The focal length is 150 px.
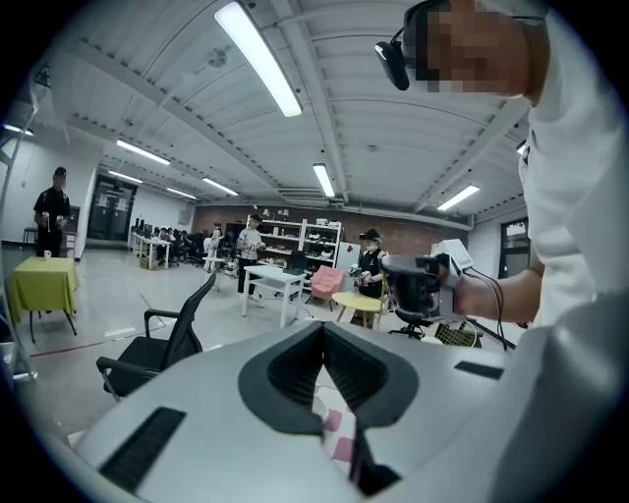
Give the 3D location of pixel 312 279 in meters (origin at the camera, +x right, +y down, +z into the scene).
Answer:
(-0.120, 0.653, 3.307)

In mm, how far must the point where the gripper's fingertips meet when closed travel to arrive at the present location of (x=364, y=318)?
1666

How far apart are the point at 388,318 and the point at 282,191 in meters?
4.28

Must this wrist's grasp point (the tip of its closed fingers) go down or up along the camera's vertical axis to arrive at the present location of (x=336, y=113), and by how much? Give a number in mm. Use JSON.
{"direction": "up", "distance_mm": 1772}

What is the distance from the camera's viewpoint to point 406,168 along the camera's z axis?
2262mm

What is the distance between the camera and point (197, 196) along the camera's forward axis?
14.365ft

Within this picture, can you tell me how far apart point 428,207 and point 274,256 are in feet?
15.42

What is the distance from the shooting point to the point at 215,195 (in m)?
4.68

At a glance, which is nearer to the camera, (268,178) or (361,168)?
(361,168)

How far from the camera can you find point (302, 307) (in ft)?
9.43

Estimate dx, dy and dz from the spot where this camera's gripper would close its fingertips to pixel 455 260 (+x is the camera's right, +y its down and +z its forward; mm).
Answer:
(248, -34, 106)

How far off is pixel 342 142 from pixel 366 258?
1832mm

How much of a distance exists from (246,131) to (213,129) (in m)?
0.59

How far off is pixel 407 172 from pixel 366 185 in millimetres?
1040

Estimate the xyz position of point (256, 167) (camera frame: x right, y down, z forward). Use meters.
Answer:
(-1.400, -1.905, 2.990)

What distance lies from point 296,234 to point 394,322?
11.190 ft

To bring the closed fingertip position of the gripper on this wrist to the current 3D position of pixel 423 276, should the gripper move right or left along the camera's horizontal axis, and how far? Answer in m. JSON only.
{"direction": "right", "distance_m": 0.186}

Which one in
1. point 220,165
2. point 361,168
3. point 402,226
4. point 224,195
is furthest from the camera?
point 224,195

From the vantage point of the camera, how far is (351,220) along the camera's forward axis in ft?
13.94

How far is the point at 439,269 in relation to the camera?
228 mm

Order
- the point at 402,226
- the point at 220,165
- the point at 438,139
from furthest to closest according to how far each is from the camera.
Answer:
the point at 402,226, the point at 220,165, the point at 438,139

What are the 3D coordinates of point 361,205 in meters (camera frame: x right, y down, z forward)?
(1.247, -1.281, 4.038)

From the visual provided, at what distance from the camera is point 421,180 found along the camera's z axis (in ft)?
8.09

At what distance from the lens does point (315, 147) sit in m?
2.25

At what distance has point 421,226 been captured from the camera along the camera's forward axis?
146.55 inches

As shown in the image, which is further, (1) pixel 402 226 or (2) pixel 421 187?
(1) pixel 402 226

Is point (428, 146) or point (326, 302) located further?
point (326, 302)
